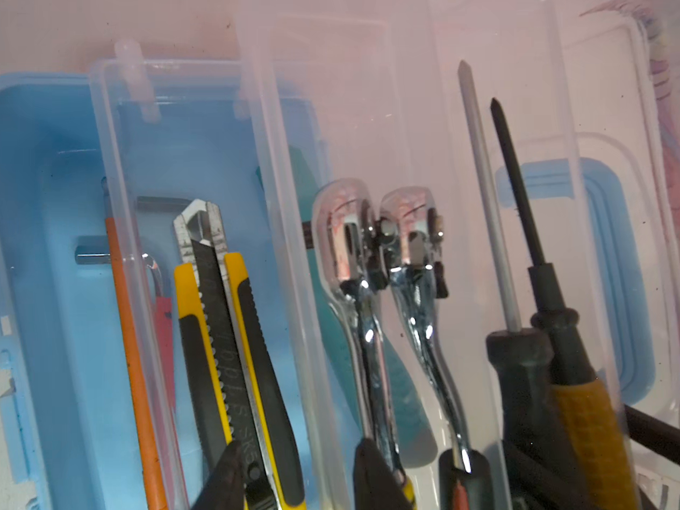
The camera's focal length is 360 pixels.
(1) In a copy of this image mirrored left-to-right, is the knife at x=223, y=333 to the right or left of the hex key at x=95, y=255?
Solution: left
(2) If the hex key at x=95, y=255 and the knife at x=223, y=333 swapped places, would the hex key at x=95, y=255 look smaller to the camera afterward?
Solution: no
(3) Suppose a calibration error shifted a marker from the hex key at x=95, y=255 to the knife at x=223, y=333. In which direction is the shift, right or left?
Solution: right
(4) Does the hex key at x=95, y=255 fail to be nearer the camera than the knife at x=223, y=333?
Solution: yes
